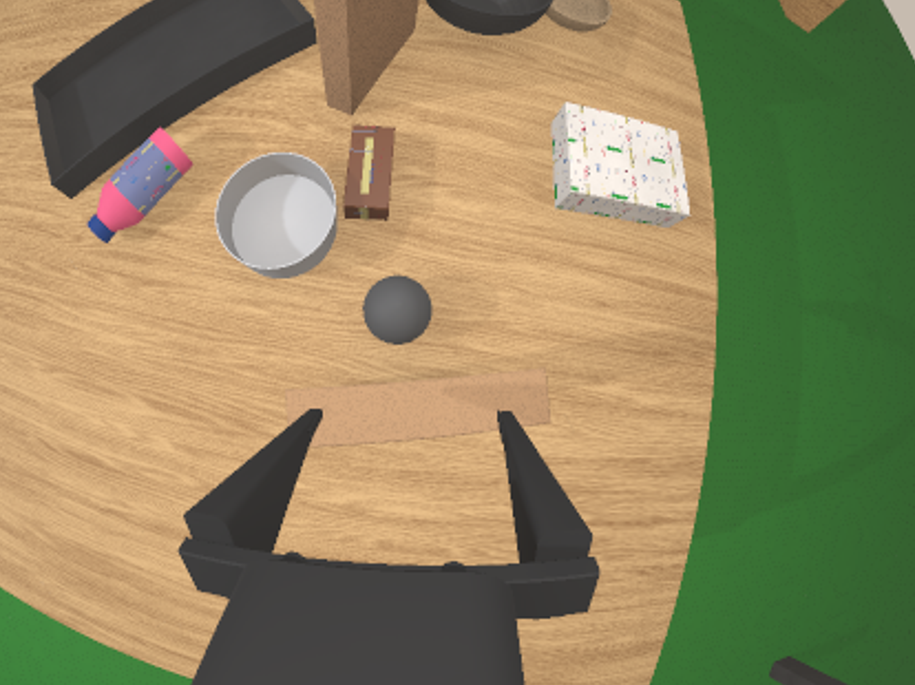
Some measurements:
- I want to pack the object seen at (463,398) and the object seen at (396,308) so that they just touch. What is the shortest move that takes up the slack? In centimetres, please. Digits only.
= 3
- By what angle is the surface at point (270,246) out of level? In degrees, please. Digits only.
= 0
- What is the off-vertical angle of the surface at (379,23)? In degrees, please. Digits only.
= 0
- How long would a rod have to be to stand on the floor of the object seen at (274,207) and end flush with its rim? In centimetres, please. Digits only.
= 4
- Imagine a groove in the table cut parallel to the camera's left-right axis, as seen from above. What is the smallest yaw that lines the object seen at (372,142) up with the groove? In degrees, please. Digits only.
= 89
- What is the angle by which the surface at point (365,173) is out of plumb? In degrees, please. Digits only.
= 90
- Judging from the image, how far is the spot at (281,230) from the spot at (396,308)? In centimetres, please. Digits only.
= 14
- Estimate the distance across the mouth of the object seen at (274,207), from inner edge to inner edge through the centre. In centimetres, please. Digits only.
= 10
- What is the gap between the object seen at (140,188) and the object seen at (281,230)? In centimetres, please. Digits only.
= 6
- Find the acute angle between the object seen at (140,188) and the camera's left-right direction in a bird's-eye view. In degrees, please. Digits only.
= 51
